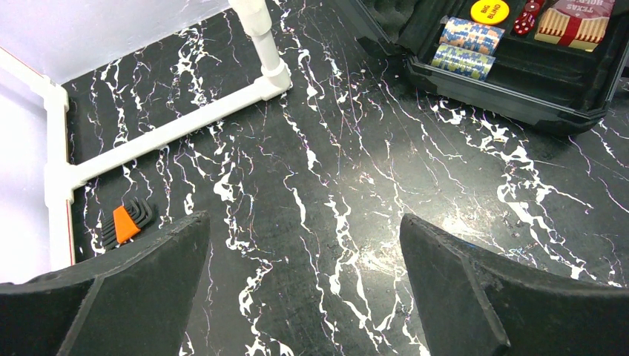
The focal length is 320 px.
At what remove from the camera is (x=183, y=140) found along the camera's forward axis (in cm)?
48.2

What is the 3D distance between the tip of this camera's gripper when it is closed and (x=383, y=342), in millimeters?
244

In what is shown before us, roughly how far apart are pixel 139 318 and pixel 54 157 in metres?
0.533

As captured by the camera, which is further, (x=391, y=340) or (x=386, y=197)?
(x=386, y=197)

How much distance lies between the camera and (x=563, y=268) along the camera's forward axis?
319 mm

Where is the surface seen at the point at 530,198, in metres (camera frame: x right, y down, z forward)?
(0.245, 0.019, 0.351)

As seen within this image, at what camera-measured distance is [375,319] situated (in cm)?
33.6

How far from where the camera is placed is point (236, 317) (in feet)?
1.201

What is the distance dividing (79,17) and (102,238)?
0.365 meters

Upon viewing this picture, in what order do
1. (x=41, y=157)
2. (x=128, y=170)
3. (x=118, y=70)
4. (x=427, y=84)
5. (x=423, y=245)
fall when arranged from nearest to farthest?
(x=423, y=245) → (x=427, y=84) → (x=128, y=170) → (x=41, y=157) → (x=118, y=70)

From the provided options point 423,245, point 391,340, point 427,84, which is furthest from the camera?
point 427,84

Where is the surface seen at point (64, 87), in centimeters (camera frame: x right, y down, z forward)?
(-45.2, -17.3, 58.5)

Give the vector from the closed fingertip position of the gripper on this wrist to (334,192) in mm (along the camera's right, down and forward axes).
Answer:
(34, -4, 252)

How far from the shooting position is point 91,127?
53.4cm

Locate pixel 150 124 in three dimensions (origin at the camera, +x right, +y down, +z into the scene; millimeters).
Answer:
(-252, -91, 509)

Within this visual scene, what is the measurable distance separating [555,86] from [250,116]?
39.1 centimetres

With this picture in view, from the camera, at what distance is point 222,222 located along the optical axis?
416mm

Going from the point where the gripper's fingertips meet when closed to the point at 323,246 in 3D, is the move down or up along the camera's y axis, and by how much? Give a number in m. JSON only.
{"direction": "down", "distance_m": 0.059}

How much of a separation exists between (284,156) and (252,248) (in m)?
0.128

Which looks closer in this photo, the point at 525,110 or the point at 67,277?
the point at 67,277

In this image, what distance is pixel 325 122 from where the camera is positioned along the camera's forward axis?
1.456 feet

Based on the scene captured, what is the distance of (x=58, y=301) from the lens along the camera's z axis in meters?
0.060

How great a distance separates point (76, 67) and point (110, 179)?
0.849 ft

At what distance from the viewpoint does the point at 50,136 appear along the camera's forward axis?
506 millimetres

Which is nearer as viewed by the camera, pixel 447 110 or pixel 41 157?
pixel 447 110

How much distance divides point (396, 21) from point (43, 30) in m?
0.552

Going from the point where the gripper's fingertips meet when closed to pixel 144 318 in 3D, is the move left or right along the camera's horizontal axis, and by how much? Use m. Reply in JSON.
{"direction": "left", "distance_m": 0.045}
